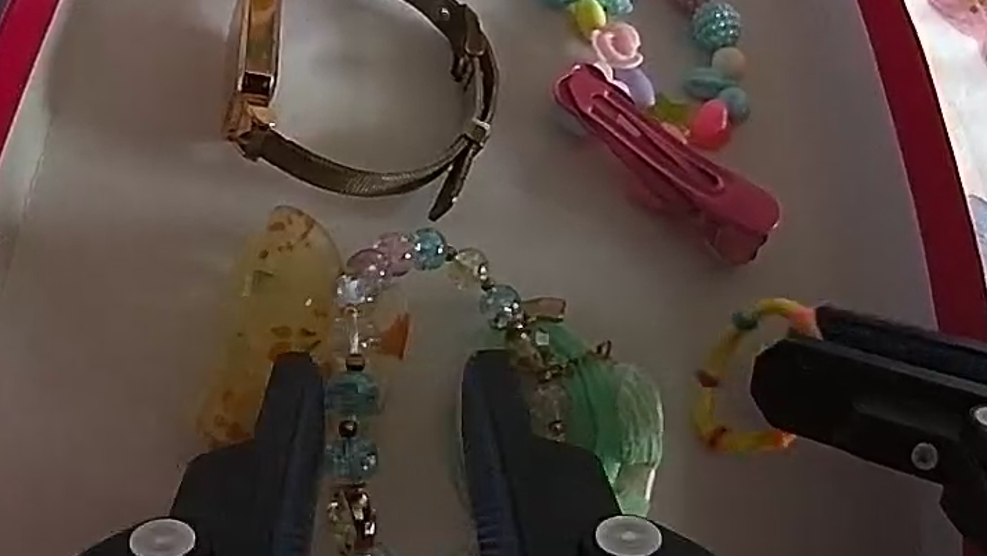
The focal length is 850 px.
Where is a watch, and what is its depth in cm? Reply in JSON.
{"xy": [249, 122], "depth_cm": 16.5}
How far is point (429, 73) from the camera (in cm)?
19.5
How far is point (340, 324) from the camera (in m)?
0.136
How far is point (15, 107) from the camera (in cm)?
15.9
